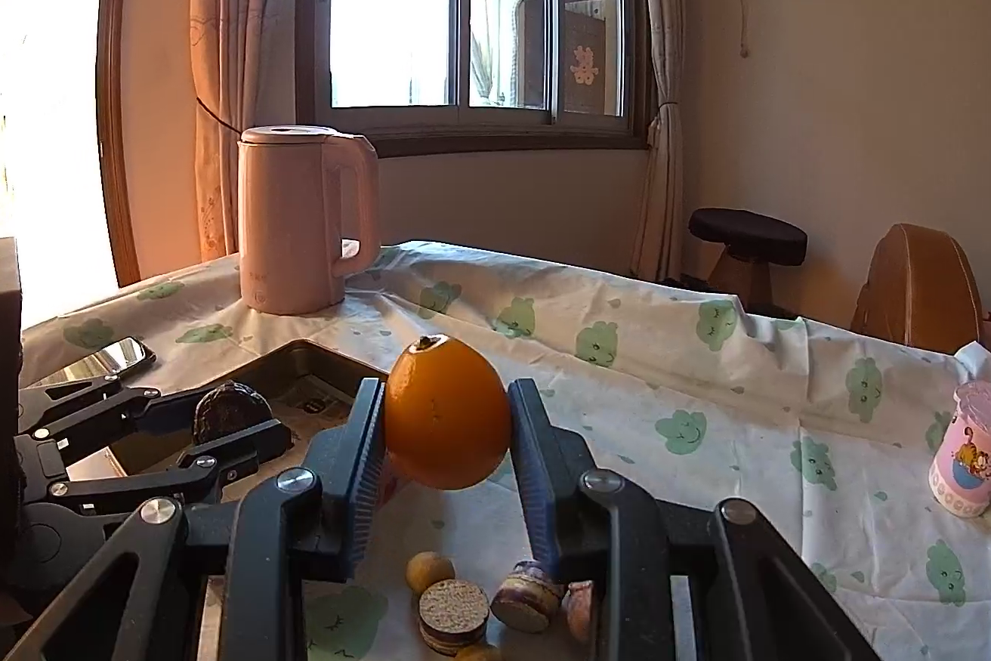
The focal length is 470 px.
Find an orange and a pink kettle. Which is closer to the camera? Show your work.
Orange: pixel (444, 396), depth ≈ 10.2 cm
Pink kettle: pixel (288, 182), depth ≈ 49.3 cm
Compare the depths: 10.2 < 49.3
Answer: orange
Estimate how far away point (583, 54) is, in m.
1.957
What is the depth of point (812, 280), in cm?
183.7
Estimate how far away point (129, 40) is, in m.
0.839
